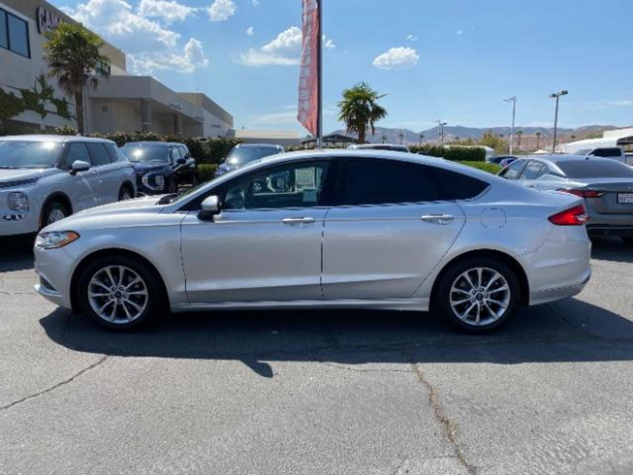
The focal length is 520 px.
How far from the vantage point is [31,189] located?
759 centimetres

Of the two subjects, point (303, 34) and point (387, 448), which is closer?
point (387, 448)

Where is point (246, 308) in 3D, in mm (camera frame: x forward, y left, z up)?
(4535, 616, -620)

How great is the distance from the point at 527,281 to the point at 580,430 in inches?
64.9

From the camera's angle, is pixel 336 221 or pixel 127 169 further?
pixel 127 169

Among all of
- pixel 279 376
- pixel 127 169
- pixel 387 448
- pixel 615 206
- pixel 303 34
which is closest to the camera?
pixel 387 448

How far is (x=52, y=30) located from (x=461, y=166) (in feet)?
108

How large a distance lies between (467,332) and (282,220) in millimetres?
1912

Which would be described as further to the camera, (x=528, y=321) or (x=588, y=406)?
(x=528, y=321)

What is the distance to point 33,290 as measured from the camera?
5977 mm

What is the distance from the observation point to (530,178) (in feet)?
31.4

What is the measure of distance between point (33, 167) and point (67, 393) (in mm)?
5904

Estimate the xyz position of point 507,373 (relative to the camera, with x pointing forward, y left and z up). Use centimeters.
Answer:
(383, -142, -101)

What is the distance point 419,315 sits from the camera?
512 cm

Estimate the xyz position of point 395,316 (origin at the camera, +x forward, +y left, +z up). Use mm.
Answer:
(5098, -780, -775)

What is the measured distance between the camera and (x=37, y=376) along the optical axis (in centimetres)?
377

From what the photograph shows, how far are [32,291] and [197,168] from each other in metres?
15.5

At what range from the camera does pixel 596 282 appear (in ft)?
21.1

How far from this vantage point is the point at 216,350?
4.26m

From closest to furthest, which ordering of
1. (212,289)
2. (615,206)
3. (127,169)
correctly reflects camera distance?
(212,289)
(615,206)
(127,169)

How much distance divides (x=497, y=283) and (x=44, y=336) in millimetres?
4020

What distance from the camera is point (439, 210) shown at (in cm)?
446

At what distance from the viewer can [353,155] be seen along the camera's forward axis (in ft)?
15.2
